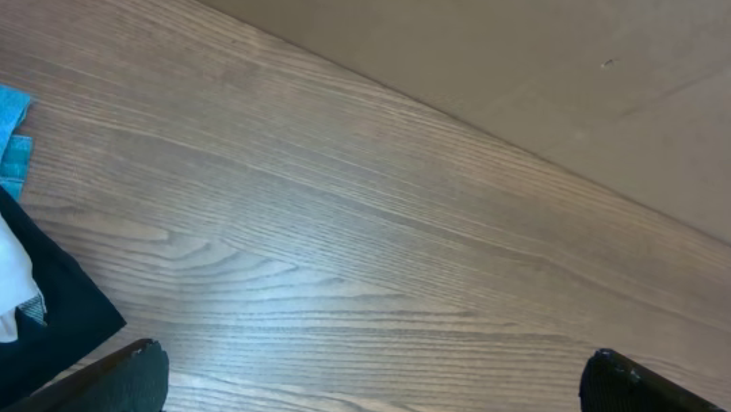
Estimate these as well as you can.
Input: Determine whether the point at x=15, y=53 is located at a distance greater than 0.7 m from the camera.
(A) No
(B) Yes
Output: (A) No
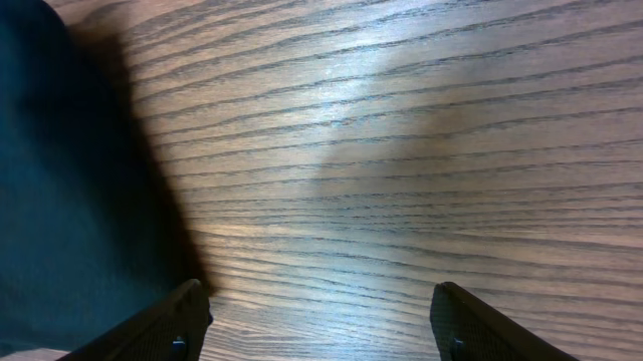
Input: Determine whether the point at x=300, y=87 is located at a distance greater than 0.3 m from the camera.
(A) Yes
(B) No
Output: (B) No
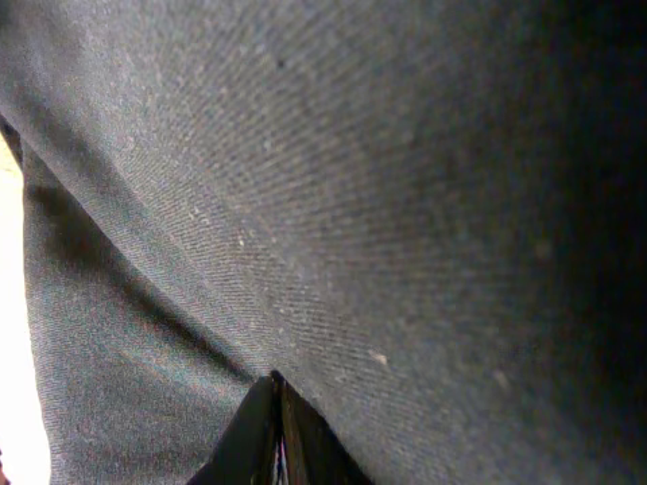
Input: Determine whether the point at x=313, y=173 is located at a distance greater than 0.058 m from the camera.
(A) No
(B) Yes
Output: (B) Yes
